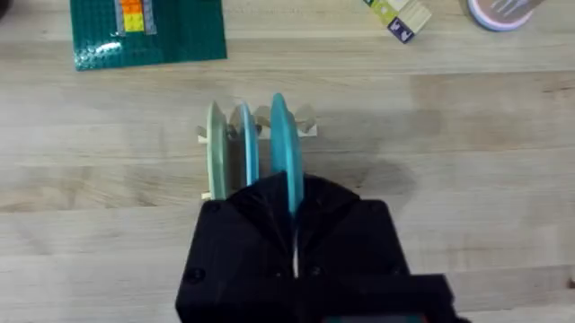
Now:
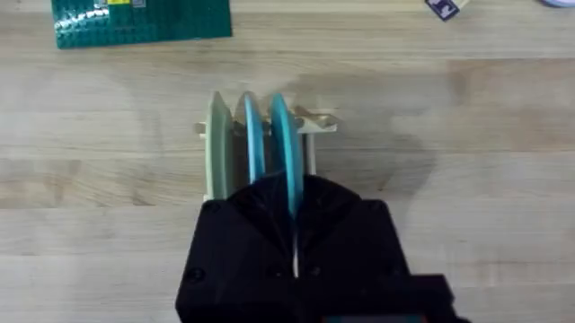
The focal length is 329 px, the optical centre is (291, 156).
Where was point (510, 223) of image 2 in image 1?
[473, 214]
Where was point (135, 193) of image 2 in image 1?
[140, 195]
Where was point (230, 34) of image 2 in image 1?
[225, 57]
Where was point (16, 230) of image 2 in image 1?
[31, 231]
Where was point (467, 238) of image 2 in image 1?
[437, 228]
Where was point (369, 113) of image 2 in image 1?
[346, 121]
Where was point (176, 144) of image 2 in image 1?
[178, 150]
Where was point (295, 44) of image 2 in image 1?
[280, 64]
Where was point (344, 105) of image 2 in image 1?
[324, 114]
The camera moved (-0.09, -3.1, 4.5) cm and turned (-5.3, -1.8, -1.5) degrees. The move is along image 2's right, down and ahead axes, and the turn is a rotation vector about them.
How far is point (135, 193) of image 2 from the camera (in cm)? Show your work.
Match in image 1: (140, 195)
Lens distortion: small
Without the rotation = (140, 195) rotated by (5.3, 1.8, 1.5) degrees = (153, 160)
Shift in y = 160 - 193 = -33 px
Pixels from centre = 160 - 156 = 4 px
Depth = (focal length * move down - pixels from centre * move ahead) / shift = (329 * (-3.1) - 4 * 4.5) / (-33) = (-1019.9 - 18) / (-33) = -1037.9 / (-33) = 31.5 cm
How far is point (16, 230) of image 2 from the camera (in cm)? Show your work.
Match in image 1: (31, 231)
Lens distortion: small
Without the rotation = (31, 231) rotated by (5.3, 1.8, 1.5) degrees = (50, 192)
Shift in y = 192 - 230 = -38 px
Pixels from centre = 192 - 156 = 36 px
Depth = (focal length * move down - pixels from centre * move ahead) / shift = (329 * (-3.1) - 36 * 4.5) / (-38) = (-1019.9 - 162) / (-38) = -1181.9 / (-38) = 31.1 cm
